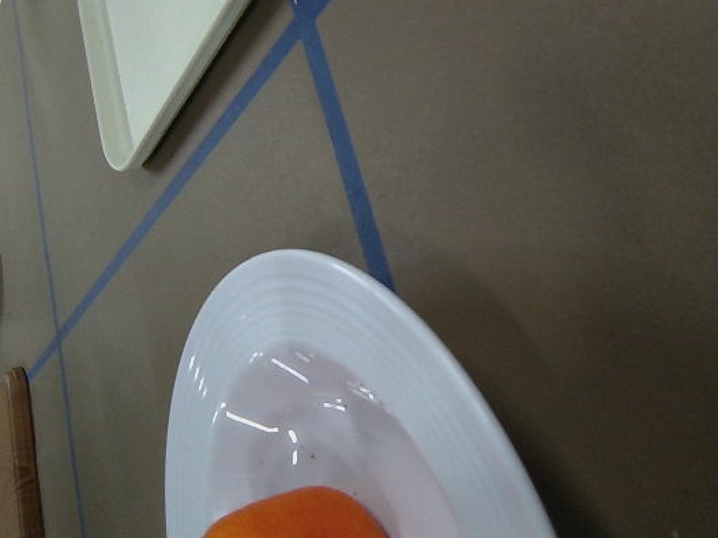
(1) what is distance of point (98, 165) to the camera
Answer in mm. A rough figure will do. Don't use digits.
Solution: Four hundred forty-seven millimetres.
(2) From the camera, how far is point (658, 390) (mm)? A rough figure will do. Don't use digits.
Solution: One hundred forty-five millimetres.
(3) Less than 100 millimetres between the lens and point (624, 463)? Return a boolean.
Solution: False
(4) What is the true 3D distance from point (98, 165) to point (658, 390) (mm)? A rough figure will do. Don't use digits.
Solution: Four hundred seven millimetres.
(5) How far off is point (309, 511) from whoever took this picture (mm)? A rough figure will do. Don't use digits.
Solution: One hundred ninety-eight millimetres.
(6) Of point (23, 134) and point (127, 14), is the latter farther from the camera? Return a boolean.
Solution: False
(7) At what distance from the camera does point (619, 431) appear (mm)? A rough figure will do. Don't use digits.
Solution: One hundred fifty-three millimetres.
